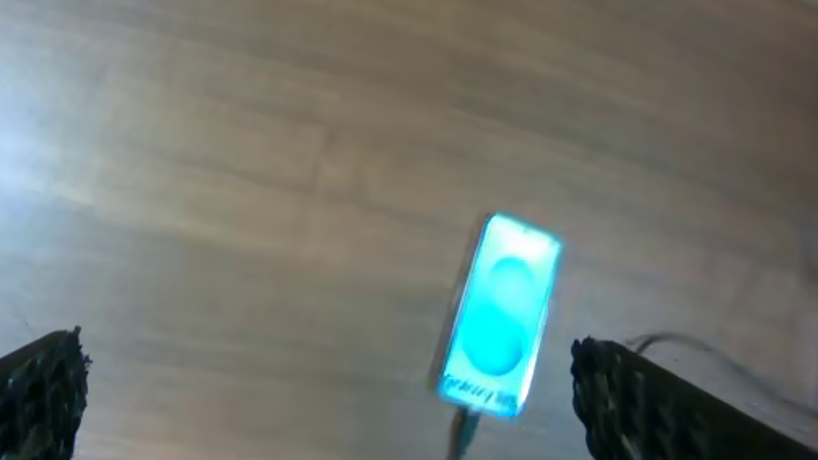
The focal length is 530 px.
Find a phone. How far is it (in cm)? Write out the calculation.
Pixel: (487, 355)
Edges: (471, 408), (527, 223)
Span in the image = √((527 - 471)² + (408 - 223)²) = 193 px
Actual span ≈ 15.1 cm
Distance = focal length · actual span / span in the image = 530 · 15.1 / 193 = 41.5 cm
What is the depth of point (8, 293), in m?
0.34
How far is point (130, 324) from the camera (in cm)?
35.1
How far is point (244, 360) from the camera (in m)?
0.37
